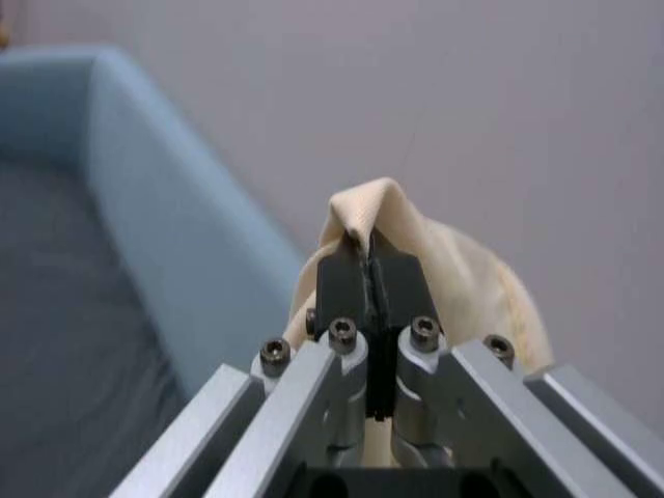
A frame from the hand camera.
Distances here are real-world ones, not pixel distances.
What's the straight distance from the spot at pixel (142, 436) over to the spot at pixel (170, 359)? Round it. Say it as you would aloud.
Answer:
Eight inches
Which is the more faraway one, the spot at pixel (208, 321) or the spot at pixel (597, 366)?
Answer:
The spot at pixel (208, 321)
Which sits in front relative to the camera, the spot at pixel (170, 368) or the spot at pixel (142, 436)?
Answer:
The spot at pixel (142, 436)
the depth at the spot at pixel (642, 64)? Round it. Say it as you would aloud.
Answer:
Eighteen inches
